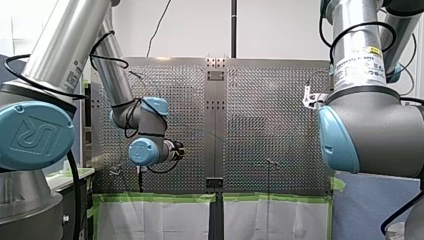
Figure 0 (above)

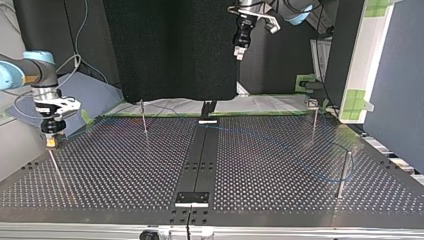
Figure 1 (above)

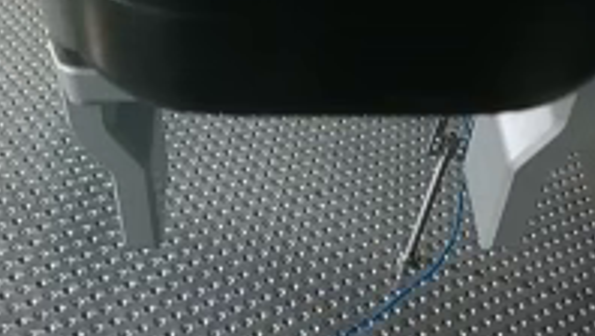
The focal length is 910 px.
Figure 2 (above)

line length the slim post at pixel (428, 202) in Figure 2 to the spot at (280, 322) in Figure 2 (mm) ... 156
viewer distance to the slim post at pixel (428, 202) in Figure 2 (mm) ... 726
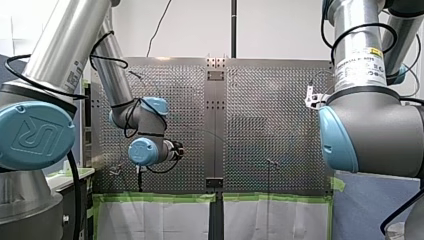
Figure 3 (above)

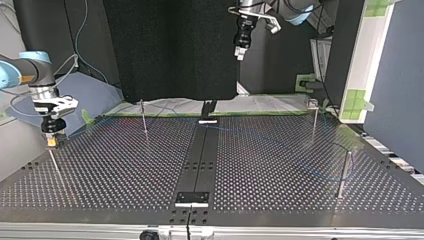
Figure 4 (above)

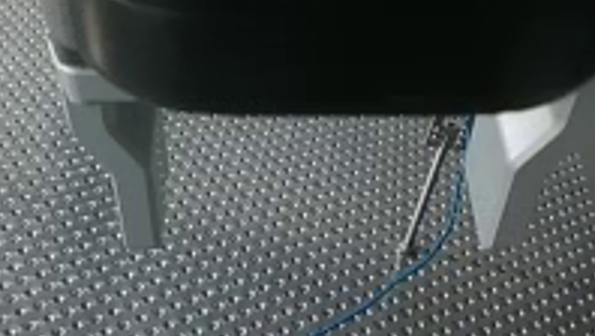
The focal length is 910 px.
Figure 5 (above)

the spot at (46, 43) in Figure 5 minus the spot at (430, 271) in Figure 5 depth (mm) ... 168
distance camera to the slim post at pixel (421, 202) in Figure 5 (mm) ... 736
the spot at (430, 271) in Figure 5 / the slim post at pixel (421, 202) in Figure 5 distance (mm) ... 57
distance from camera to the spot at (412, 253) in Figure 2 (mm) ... 753
